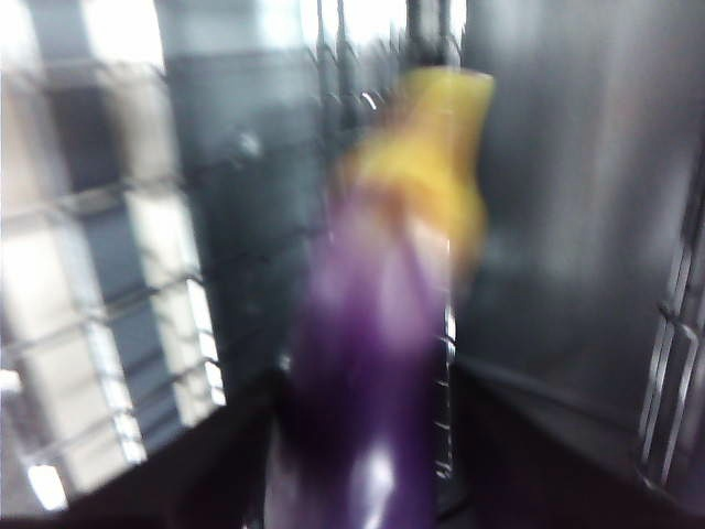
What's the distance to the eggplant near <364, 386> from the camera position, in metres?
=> Close to 0.102 metres.
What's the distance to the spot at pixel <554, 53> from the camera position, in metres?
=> Close to 0.215 metres.
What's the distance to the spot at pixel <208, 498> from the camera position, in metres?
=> Close to 0.079 metres.
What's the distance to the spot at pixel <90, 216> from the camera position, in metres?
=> Close to 0.170 metres.
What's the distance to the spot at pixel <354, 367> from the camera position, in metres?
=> Close to 0.102 metres.
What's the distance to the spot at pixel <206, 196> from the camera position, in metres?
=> Close to 0.195 metres.
